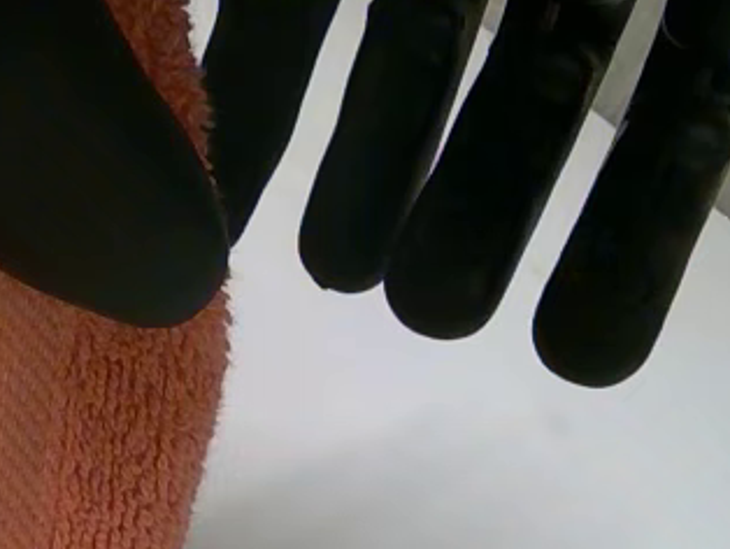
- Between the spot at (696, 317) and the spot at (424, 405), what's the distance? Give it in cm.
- Roughly 23.5 cm in a straight line.
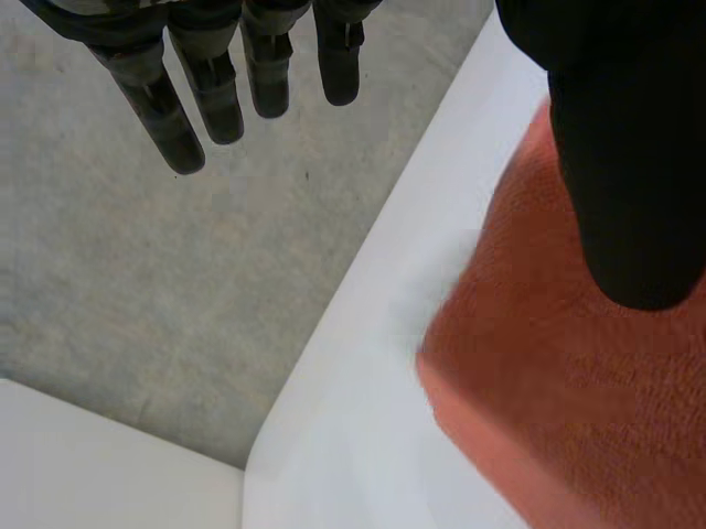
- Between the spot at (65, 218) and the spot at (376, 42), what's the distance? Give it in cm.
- Roughly 40.6 cm in a straight line.
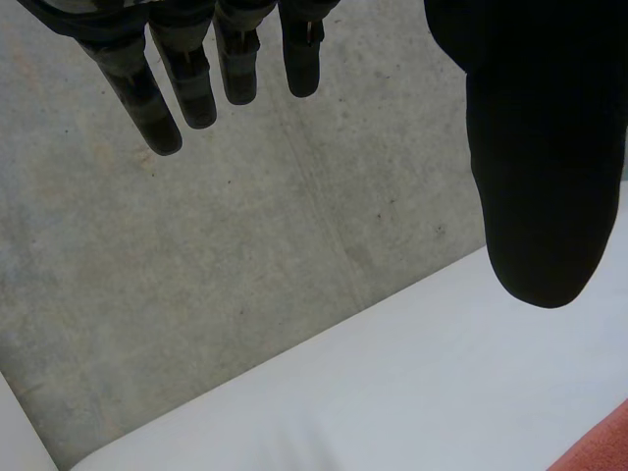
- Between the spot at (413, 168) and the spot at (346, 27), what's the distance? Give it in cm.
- Roughly 29.1 cm in a straight line.
